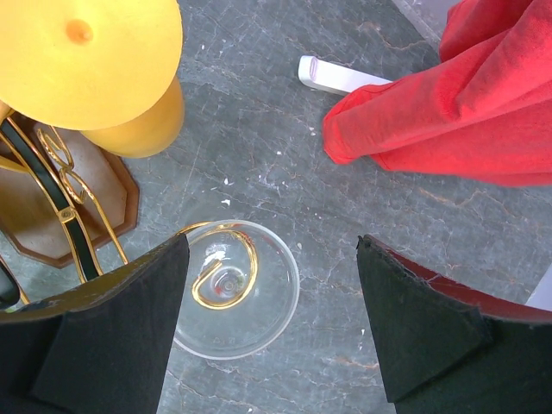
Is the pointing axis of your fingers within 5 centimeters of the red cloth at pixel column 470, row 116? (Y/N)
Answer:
N.
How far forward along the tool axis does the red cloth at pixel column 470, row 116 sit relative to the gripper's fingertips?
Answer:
8.4 centimeters ahead.
